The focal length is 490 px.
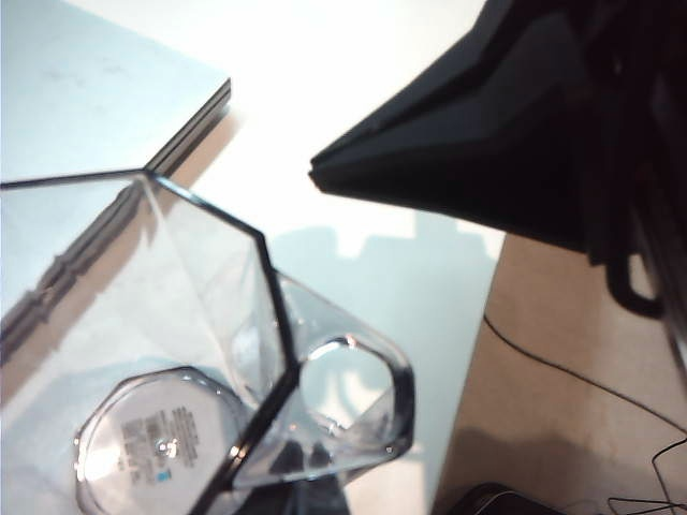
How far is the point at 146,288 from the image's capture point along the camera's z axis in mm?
205

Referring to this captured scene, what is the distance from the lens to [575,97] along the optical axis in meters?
0.098

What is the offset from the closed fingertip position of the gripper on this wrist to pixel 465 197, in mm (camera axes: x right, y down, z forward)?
(41, -55, 44)

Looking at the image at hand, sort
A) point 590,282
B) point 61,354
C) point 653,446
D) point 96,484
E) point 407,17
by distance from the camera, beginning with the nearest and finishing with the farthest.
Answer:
point 96,484, point 61,354, point 407,17, point 653,446, point 590,282

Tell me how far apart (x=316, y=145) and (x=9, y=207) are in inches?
5.57

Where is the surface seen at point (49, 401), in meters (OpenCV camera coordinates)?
(-0.109, 0.051, 0.176)

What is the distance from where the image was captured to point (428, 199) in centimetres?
14.2

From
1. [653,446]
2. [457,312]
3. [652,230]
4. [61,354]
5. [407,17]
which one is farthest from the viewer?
[653,446]

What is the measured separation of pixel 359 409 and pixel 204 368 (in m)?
0.063

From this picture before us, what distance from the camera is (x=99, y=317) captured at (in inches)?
7.68

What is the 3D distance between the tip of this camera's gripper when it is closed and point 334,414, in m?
0.098

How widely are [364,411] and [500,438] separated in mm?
832

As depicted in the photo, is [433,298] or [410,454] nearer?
[410,454]

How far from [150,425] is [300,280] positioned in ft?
0.268

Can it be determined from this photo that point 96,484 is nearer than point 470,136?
No

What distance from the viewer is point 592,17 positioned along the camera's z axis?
0.105 metres

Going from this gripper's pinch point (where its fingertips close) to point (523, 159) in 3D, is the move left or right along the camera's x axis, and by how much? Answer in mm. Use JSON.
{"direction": "right", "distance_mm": 50}

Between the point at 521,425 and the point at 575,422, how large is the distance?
118mm

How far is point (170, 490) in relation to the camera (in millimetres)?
168

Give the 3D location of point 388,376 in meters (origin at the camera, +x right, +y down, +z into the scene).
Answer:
(0.015, 0.049, 0.202)

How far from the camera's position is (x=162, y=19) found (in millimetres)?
296

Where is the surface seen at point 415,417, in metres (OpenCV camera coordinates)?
(0.025, 0.063, 0.194)

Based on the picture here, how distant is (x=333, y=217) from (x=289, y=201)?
0.076 feet

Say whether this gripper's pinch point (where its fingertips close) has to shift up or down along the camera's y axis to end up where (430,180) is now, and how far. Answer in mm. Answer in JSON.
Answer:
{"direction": "up", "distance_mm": 60}

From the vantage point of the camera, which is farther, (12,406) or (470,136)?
(12,406)

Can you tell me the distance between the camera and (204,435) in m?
0.179

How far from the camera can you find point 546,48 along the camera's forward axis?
10.9 cm
